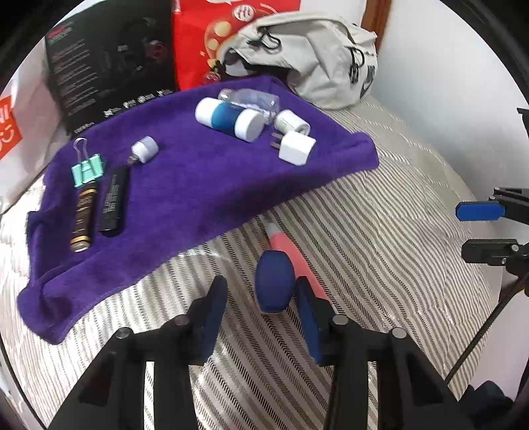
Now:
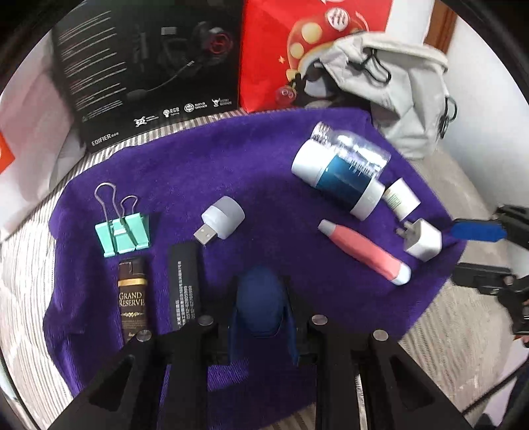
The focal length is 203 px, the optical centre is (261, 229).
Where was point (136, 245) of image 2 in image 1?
[94, 176]
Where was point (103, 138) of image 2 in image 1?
[82, 127]
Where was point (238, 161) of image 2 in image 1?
[166, 124]
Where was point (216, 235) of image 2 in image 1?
[138, 158]
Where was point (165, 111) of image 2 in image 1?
[125, 103]
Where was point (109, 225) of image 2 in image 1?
[80, 166]
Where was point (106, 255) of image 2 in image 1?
[76, 185]
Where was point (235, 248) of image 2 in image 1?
[151, 167]
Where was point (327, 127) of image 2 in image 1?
[229, 90]
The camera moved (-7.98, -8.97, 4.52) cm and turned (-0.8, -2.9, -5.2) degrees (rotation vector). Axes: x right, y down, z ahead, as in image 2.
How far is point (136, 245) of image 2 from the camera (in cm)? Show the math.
In image 1: (94, 176)
Lens distortion: too large to triangulate
Depth ~ 12.7 cm
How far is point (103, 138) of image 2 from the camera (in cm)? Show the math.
In image 1: (82, 127)
Lens distortion: too large to triangulate
Depth ~ 17.6 cm
